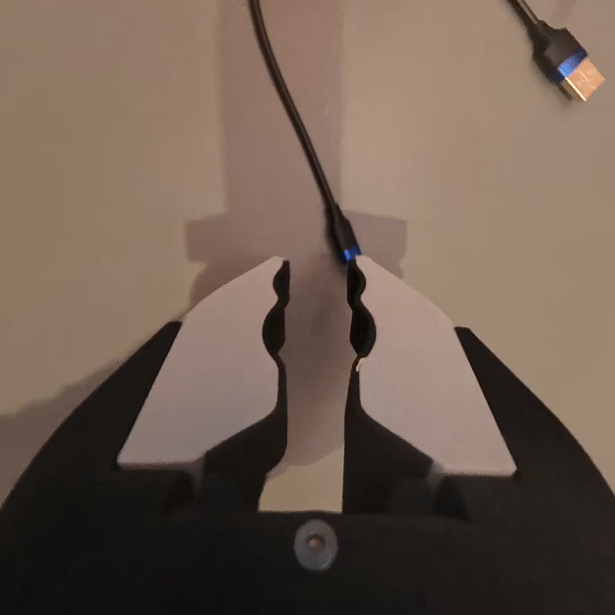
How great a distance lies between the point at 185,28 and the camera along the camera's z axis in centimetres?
13.9

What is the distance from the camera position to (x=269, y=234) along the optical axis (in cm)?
16.5

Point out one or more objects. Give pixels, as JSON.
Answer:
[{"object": "short black USB cable", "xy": [345, 232]}]

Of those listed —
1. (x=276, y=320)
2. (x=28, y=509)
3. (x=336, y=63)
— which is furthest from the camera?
(x=336, y=63)

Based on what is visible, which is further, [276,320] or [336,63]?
[336,63]

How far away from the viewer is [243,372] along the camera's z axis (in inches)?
3.21

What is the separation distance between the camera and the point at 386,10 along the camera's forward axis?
14.0cm

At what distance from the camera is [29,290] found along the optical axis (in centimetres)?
16.8

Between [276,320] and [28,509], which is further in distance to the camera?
[276,320]

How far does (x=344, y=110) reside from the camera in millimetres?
151

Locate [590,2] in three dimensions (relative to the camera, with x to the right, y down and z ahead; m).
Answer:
(0.117, -0.126, 0.142)

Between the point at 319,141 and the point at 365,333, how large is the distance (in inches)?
3.83

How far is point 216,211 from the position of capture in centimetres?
16.1

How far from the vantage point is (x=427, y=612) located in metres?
0.04

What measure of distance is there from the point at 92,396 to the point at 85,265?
0.363ft

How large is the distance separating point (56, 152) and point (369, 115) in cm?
13.0

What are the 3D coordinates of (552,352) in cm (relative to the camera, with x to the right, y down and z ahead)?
(13.0, 2.3, 19.2)

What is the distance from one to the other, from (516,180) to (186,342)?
0.16 m
